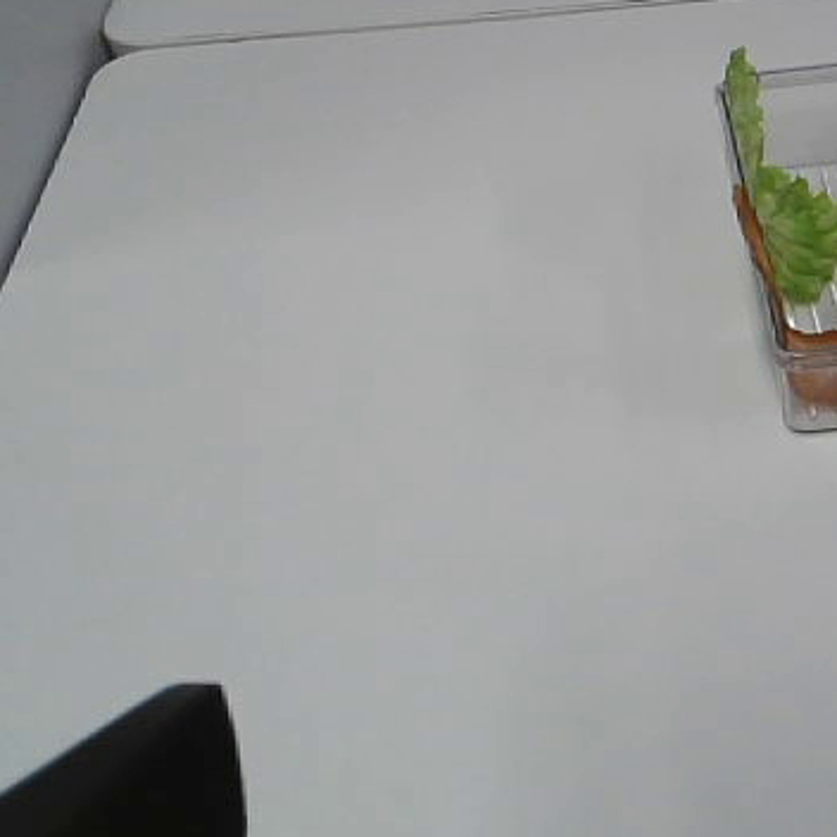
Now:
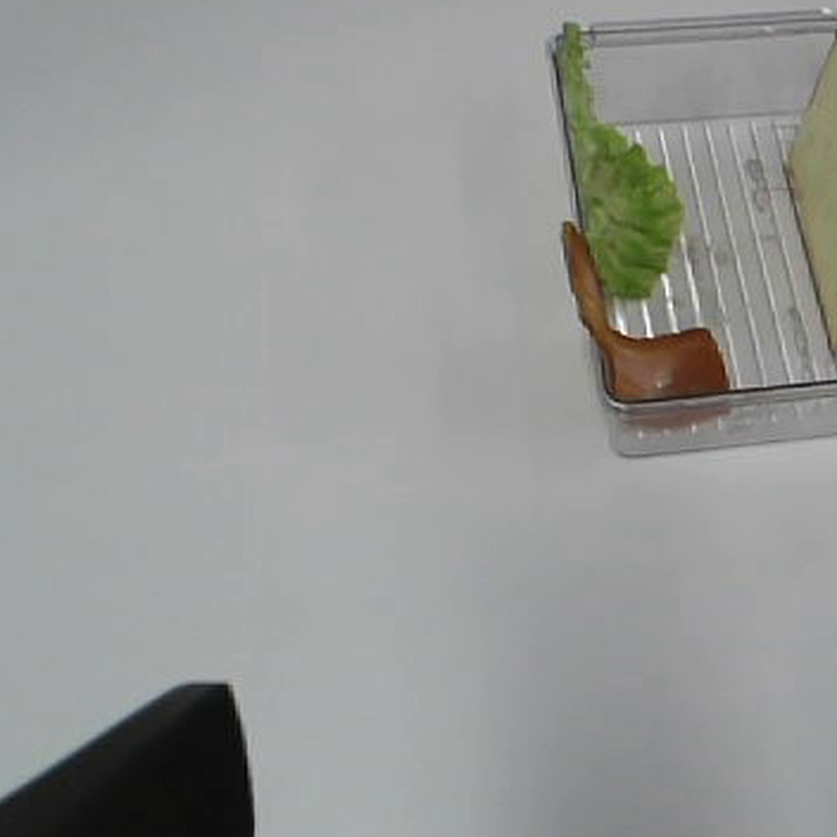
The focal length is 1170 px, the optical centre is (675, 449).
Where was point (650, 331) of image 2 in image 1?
[819, 328]
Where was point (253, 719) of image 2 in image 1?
[445, 658]
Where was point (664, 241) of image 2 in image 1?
[830, 254]
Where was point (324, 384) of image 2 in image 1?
[515, 380]
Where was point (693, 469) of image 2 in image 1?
out of view
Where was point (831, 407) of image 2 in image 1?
out of view
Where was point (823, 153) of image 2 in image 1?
out of view
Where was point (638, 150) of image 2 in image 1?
[802, 182]
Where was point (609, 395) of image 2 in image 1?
[780, 348]
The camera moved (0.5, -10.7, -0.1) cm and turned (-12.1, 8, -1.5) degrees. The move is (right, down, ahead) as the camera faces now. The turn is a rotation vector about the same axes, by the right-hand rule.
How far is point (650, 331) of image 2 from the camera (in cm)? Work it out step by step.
In image 1: (819, 328)
Lens distortion: small
Corrected for the turn = (819, 328) rotated by (12.1, -8, 1.5) degrees = (664, 72)
Disparity in y = 72 - 331 = -259 px
Pixels from centre = 72 - 449 = -377 px
Depth = (focal length * move down - pixels from centre * move ahead) / disparity = (1170 * (-10.7) - (-377) * (-0.1)) / (-259) = (-12519 - 37.7) / (-259) = -12556.7 / (-259) = 48.5 cm
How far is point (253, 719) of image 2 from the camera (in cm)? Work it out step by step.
In image 1: (445, 658)
Lens distortion: small
Corrected for the turn = (445, 658) rotated by (12.1, -8, 1.5) degrees = (271, 403)
Disparity in y = 403 - 719 = -316 px
Pixels from centre = 403 - 449 = -46 px
Depth = (focal length * move down - pixels from centre * move ahead) / disparity = (1170 * (-10.7) - (-46) * (-0.1)) / (-316) = (-12519 - 4.6) / (-316) = -12523.6 / (-316) = 39.6 cm
